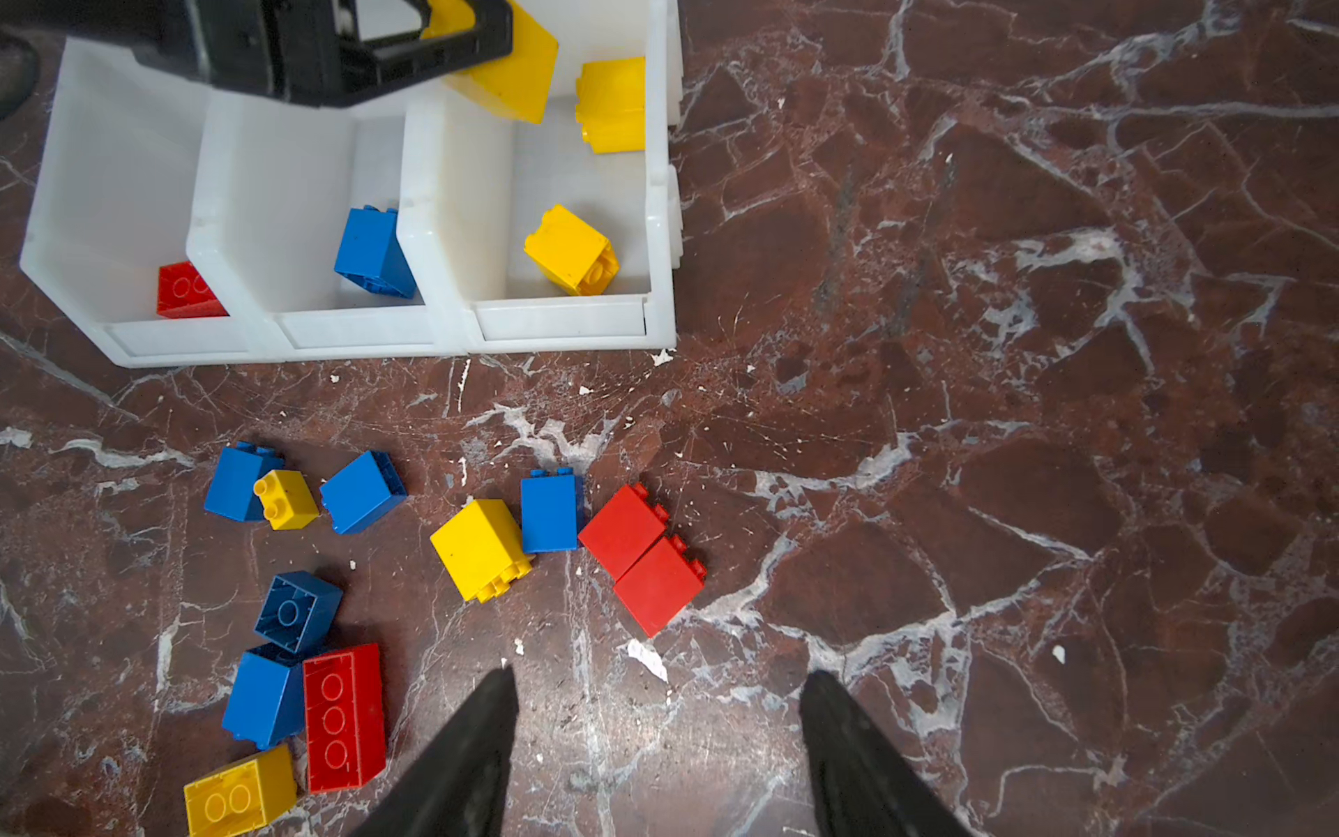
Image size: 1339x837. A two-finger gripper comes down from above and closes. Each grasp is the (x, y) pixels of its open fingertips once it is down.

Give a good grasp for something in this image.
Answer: [[247, 615], [368, 621]]

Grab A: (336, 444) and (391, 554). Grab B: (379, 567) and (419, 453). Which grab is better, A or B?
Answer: A

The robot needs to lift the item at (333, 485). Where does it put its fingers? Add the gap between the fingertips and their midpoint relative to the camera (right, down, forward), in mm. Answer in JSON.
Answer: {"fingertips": [[348, 455], [386, 534]], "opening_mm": 54, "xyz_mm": [-179, 44, 293]}

